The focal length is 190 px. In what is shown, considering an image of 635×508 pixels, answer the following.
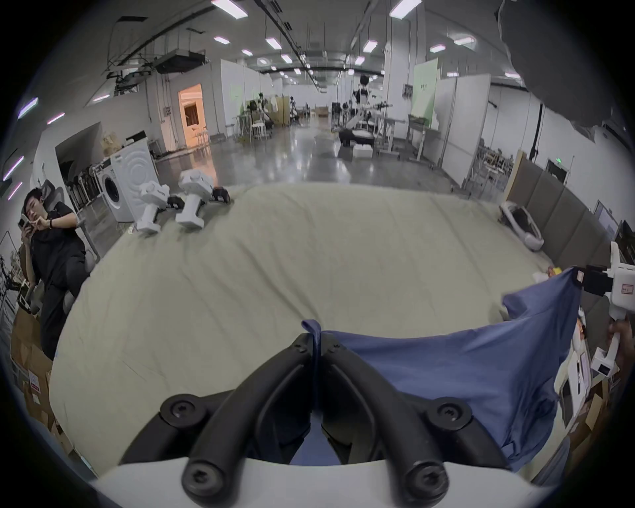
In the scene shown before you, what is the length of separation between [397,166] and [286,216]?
2830 mm

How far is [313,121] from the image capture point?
5.389 metres

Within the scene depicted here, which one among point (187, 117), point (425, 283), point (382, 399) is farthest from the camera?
point (187, 117)

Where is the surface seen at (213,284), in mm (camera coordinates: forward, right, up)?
(371, -230, -66)

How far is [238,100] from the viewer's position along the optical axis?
4.668m

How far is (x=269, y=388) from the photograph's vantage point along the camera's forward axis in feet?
0.197

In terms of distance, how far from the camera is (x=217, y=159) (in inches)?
129.70

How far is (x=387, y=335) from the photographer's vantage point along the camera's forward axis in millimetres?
298

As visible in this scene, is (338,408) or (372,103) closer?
(338,408)

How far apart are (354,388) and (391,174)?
9.146 feet

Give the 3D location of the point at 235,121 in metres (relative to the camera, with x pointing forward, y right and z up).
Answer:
(4.943, -2.791, 4.519)

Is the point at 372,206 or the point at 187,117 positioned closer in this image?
the point at 372,206

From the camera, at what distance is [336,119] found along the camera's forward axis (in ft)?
16.547

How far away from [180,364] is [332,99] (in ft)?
23.632

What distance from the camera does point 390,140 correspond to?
9.989 feet

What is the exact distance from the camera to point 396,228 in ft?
1.746

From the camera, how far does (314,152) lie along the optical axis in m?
3.166

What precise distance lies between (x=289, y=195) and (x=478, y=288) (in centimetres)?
68.2

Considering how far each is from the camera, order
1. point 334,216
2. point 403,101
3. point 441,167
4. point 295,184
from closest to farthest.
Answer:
point 334,216 < point 295,184 < point 441,167 < point 403,101

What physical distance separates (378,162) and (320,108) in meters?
4.387

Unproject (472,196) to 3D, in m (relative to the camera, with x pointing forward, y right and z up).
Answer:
(2.118, 2.344, 0.886)

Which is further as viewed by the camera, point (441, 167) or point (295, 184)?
point (441, 167)

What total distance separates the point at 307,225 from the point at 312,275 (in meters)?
0.187
